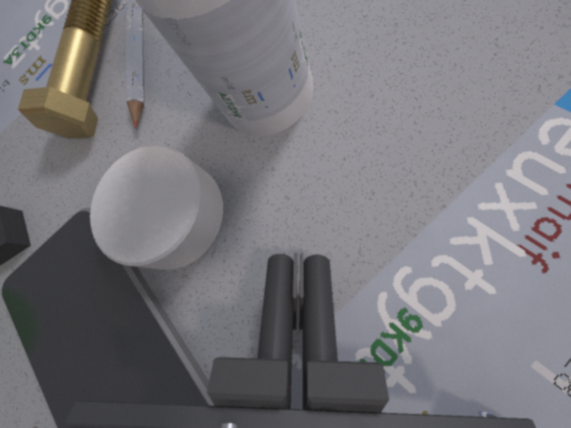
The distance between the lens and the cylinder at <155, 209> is 13.4 centimeters.
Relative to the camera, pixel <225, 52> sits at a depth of 10.4 centimeters.
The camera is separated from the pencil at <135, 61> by 18.2 centimeters.
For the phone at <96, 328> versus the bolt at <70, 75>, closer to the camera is the phone.
